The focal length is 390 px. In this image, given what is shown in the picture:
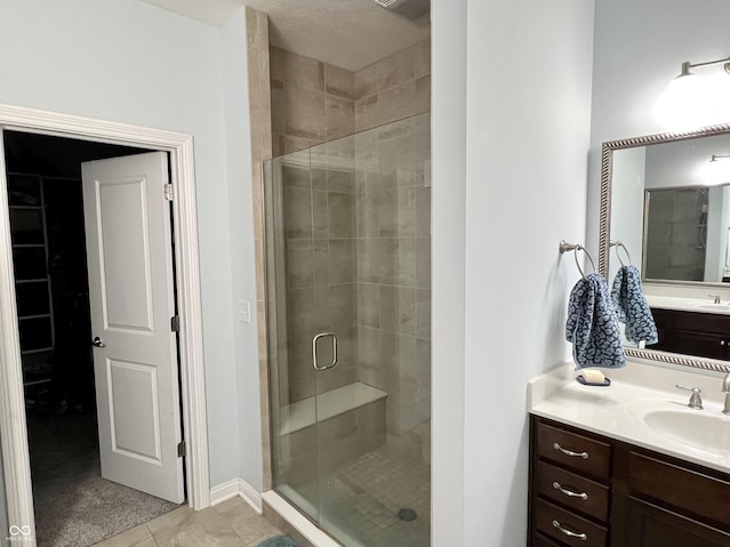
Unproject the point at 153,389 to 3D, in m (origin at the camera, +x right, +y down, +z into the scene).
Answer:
(-1.25, 0.69, 2.34)

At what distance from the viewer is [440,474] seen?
1422 millimetres

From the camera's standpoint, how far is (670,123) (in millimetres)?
1719

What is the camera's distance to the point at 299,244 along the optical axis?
229 centimetres

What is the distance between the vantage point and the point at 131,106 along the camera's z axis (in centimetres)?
200

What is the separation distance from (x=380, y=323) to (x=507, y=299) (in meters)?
0.72

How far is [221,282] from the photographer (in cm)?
236

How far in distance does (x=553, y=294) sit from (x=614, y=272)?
378mm

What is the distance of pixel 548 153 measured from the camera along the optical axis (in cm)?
169

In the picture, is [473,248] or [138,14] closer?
[473,248]

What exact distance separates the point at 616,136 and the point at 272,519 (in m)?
2.68

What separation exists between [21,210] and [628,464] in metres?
5.04

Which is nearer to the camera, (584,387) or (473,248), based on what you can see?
(473,248)

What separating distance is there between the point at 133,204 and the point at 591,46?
2.57 meters

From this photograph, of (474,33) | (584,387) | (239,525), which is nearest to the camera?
(474,33)

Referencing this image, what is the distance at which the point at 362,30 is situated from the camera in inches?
92.3

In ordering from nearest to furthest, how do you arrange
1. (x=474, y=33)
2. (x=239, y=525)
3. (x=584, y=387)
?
(x=474, y=33)
(x=584, y=387)
(x=239, y=525)

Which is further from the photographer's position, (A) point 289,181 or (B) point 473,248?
(A) point 289,181

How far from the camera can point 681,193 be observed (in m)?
1.73

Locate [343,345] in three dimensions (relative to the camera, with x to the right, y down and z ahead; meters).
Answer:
(-0.12, 0.41, 2.24)

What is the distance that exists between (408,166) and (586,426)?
1256 mm

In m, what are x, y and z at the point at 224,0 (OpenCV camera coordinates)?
(-0.71, -1.38, 2.00)

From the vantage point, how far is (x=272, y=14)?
84.5 inches
